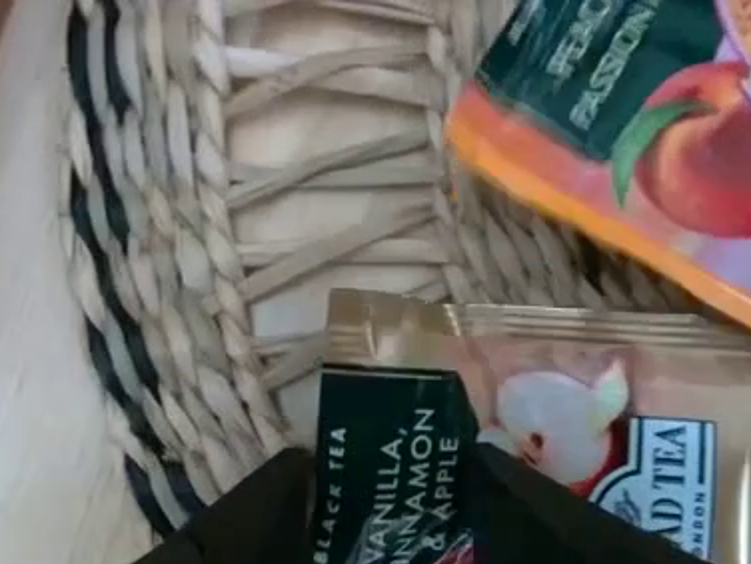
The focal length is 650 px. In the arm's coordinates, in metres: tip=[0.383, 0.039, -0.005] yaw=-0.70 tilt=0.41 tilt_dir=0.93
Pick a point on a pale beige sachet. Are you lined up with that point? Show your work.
Pale beige sachet: pixel (568, 433)
Going straight down, the gripper lands at: (393, 478)
Gap right in the picture: about 0.024 m
Gap up in the picture: about 0.009 m
Picture right, in the arm's axes = (cos(yaw), sin(yaw)) = (cos(-0.70), sin(-0.70)) = (0.765, -0.644)
Picture up, in the arm's axes = (-sin(yaw), cos(yaw)) = (0.644, 0.765)
Move = gap right * picture right + gap up * picture up = 0.024 * (0.765, -0.644) + 0.009 * (0.644, 0.765) = (0.024, -0.009) m
Goal = tip + move = (0.383, 0.039) + (0.024, -0.009) = (0.407, 0.030) m
Distance to move = sqrt(0.024^2 + (-0.009)^2) = 0.026 m
Lined up (within 0.02 m)? 0.026 >= 0.02, so no
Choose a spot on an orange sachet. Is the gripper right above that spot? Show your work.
Orange sachet: pixel (690, 139)
Going straight down, the gripper lands at: (393, 478)
Gap right in the picture: about 0.041 m
Gap up in the picture: about 0.050 m
Picture right, in the arm's axes = (cos(yaw), sin(yaw)) = (cos(-0.70), sin(-0.70)) = (0.765, -0.644)
Picture up, in the arm's axes = (-sin(yaw), cos(yaw)) = (0.644, 0.765)
Move = gap right * picture right + gap up * picture up = 0.041 * (0.765, -0.644) + 0.050 * (0.644, 0.765) = (0.064, 0.012) m
Goal = tip + move = (0.383, 0.039) + (0.064, 0.012) = (0.447, 0.051) m
Distance to move = sqrt(0.064^2 + 0.012^2) = 0.065 m
Lined up (within 0.02 m)? 0.065 >= 0.02, so no
